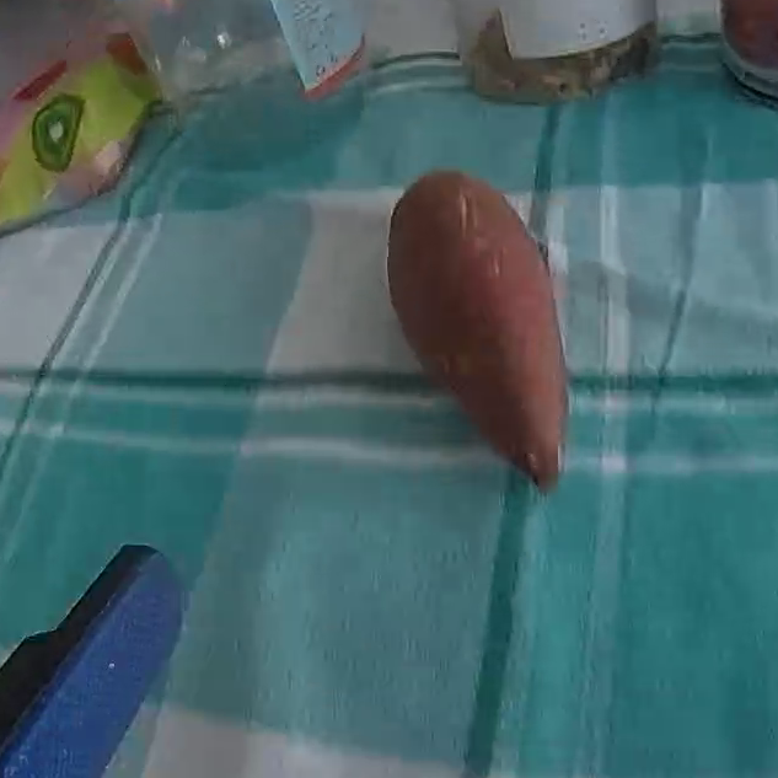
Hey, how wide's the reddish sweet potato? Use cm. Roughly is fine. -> 3
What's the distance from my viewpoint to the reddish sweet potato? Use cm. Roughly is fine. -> 17
